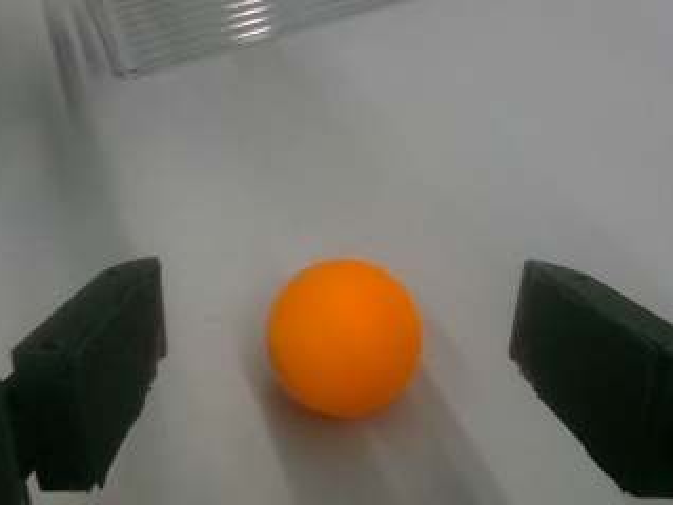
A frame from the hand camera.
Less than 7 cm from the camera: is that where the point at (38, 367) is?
Yes
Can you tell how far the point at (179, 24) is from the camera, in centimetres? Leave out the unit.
24.4
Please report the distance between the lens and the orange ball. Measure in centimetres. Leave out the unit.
10.6
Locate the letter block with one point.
Not in frame
